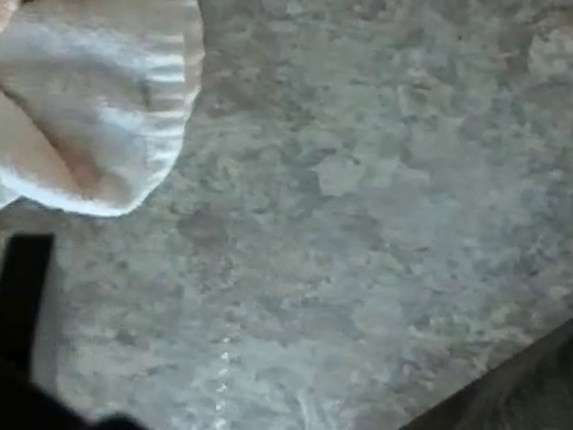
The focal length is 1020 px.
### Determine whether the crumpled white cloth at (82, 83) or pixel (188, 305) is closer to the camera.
The crumpled white cloth at (82, 83).

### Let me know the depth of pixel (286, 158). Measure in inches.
Roughly 18.7 inches.

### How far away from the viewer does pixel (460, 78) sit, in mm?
Roughly 448 millimeters.

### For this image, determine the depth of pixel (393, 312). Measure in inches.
Roughly 21.2 inches.

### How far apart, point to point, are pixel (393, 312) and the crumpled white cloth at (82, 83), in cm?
Roughly 21.1 centimeters.

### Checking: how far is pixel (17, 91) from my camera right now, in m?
Roughly 0.417 meters.

